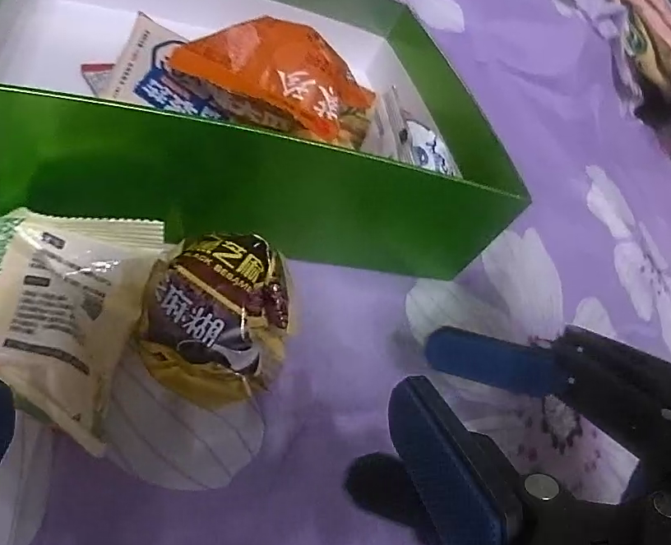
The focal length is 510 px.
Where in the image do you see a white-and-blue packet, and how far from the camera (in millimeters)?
(145,74), 210 millimeters

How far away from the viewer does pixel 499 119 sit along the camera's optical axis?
18.15 inches

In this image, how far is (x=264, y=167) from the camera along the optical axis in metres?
0.182

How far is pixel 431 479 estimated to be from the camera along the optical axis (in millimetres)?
95

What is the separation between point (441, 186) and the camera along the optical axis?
21.3cm

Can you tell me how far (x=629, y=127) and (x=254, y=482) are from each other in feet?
2.788

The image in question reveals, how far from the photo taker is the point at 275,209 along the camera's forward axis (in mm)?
203

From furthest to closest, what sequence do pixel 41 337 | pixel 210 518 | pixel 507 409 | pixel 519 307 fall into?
pixel 519 307 → pixel 507 409 → pixel 210 518 → pixel 41 337

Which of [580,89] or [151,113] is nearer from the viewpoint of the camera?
[151,113]

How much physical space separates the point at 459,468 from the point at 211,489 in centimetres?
10.6

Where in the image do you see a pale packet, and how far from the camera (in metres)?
(35, 318), 0.133 metres

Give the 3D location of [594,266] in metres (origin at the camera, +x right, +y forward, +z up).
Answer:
(0.225, 0.396, 0.001)

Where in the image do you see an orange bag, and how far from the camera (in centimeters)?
[275,74], 20.6 centimeters

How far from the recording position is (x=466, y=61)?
0.514 m

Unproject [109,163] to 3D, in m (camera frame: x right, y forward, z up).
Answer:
(-0.079, 0.163, 0.039)

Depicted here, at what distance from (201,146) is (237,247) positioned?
0.128 feet

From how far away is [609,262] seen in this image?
420mm

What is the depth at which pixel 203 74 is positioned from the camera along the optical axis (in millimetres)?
203

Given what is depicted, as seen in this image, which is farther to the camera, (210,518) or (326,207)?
(326,207)

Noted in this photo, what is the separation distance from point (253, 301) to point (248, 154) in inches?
2.15

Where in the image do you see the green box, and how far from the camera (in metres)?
(210, 187), 0.184 metres

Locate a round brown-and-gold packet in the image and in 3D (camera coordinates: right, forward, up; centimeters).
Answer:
(218,318), at (-3.5, 14.9, -1.4)
